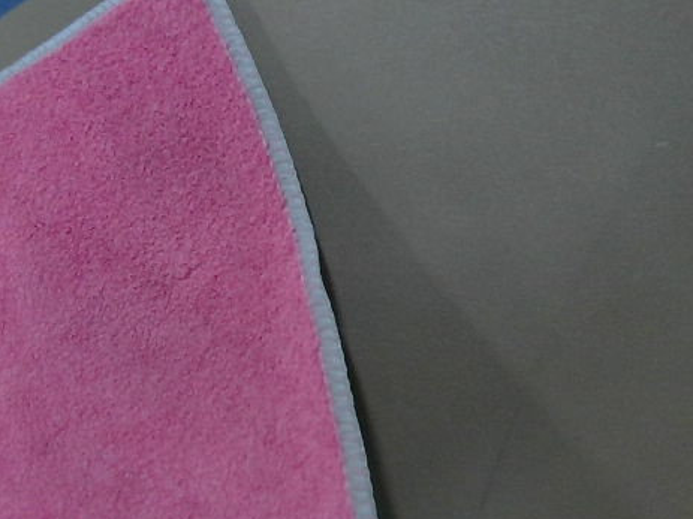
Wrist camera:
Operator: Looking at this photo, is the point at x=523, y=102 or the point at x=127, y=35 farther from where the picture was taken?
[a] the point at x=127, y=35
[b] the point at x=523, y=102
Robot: a
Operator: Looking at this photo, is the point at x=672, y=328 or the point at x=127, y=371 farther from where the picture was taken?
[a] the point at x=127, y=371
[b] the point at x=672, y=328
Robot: a
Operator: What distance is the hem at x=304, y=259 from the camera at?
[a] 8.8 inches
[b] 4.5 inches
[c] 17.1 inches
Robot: a
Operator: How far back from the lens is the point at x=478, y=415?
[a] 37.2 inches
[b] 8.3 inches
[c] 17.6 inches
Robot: b
